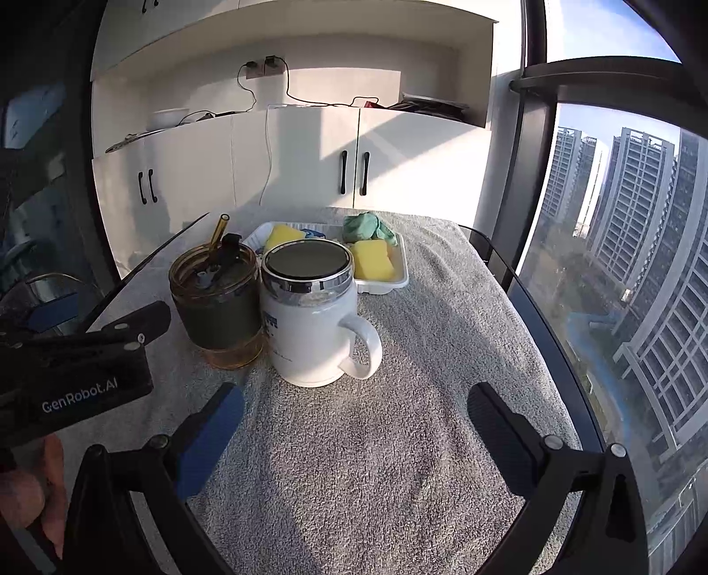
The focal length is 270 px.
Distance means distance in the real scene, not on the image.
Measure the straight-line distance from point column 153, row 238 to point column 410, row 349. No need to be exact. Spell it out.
Forty-three inches.
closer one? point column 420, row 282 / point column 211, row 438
Point column 211, row 438.
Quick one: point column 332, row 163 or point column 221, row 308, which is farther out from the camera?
Point column 332, row 163.
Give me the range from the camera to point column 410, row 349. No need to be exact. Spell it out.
Twelve inches.
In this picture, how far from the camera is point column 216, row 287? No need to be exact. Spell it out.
Eight inches.
